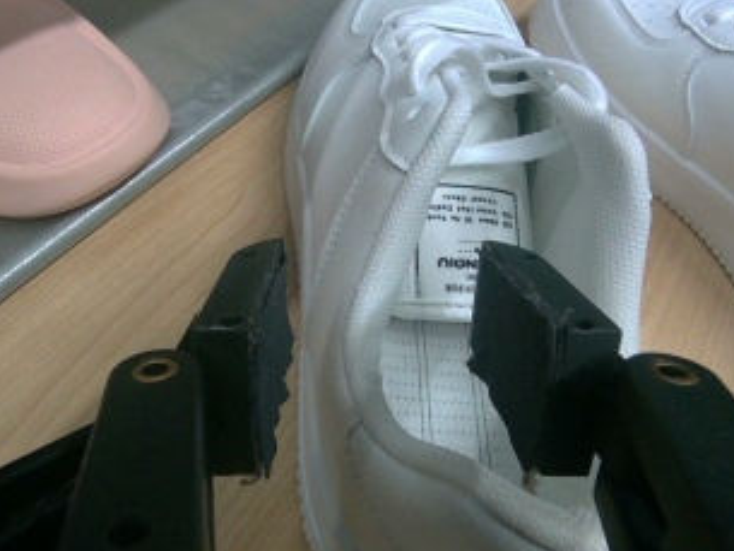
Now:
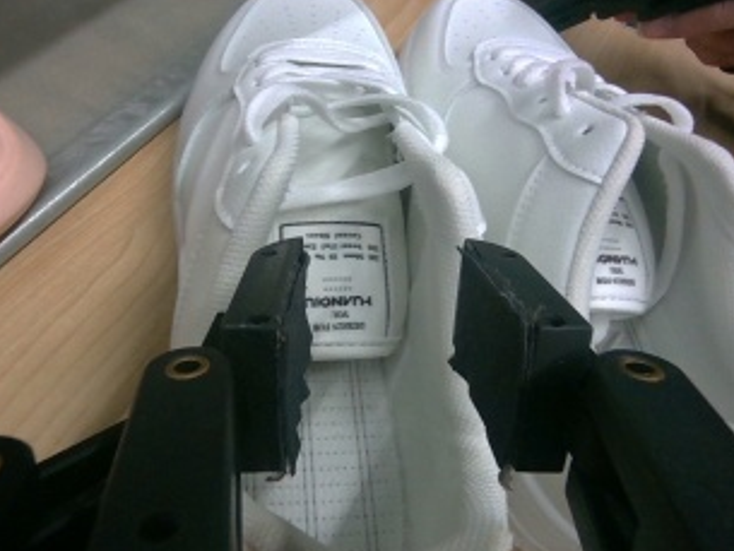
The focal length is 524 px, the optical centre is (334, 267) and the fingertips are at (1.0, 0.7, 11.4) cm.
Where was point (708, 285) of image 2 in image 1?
out of view
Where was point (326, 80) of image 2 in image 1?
[473, 44]
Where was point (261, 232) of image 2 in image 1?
[433, 182]
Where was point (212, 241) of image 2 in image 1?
[378, 185]
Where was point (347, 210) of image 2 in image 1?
[483, 175]
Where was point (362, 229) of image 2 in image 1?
[496, 196]
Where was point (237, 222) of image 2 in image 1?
[410, 166]
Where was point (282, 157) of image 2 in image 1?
[459, 108]
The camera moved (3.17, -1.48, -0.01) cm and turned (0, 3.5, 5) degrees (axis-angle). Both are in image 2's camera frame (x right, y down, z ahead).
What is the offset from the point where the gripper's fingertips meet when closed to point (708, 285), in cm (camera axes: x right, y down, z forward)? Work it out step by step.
Same point in image 1: out of view, so can't triangulate
Depth by eye ≈ 15.9 cm
Right of the camera ≈ 11.5 cm
Down from the camera ≈ 0.5 cm
From the fingertips = (right, down, depth) - fingertips = (11.5, 0.5, 15.9) - (1.0, 0.7, 11.4) = (10.5, -0.2, 4.5) cm
Between the fingers? no
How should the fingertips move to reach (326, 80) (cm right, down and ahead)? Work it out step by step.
Same point in image 1: (473, 44)
Lens distortion: small
With the camera's turn undone = (473, 44) rotated by (0, -3.5, -5) degrees = (420, 37)
Shift in x = 420 - 326 = 94 px
Pixels from centre = 420 - 334 = 86 px
Depth = (focal length × move right - pixels from centre × move ahead) / shift = (524 × 3.17 - 86 × (-0.01)) / 94 = (1661.08 - (-0.86)) / 94 = 1661.94 / 94 = 17.7 cm
Right of the camera = (x - centre x) × depth / focal length = (326 - 334) × 17.7 / 524 = -0.3 cm
Down from the camera = (y - centre y) × depth / focal length = (80 - 267) × 17.7 / 524 = -6.3 cm
From the fingertips = (right, down, depth) - fingertips = (-0.3, -6.3, 17.7) - (1.0, 0.7, 11.4) = (-1.3, -7.0, 6.3) cm
Between the fingers? no
